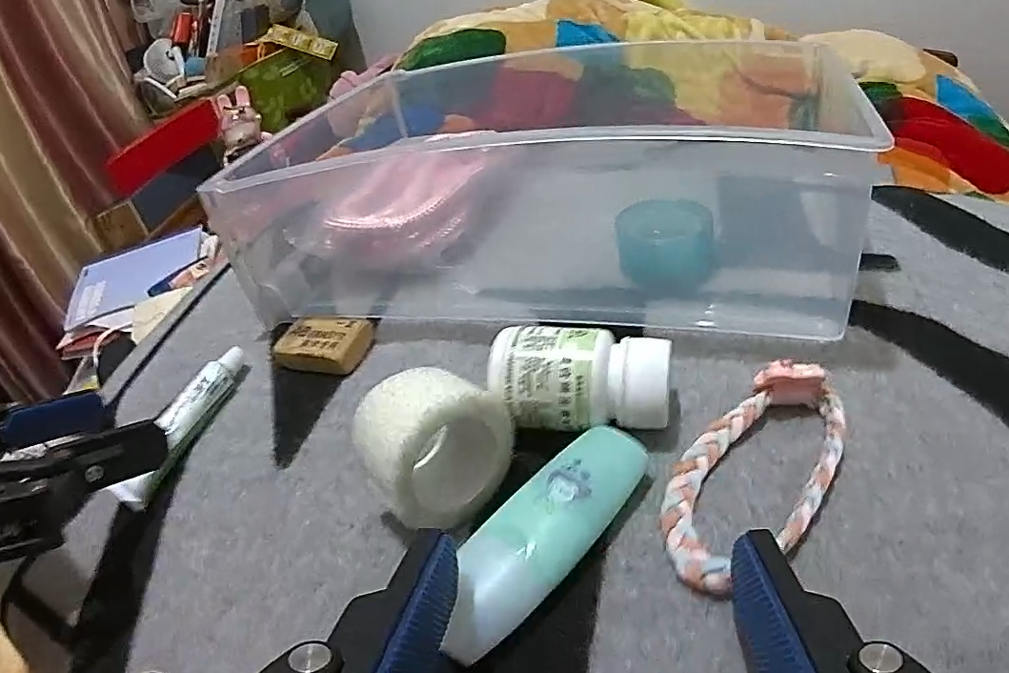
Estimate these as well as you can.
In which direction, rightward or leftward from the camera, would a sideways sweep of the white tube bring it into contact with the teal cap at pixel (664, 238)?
rightward
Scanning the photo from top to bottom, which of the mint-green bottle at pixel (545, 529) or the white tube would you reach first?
the white tube
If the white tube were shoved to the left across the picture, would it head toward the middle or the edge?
the edge
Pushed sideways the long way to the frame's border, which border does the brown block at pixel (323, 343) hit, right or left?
right
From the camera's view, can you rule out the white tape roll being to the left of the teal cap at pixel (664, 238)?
no
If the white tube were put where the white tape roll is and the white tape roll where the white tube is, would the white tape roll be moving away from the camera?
yes
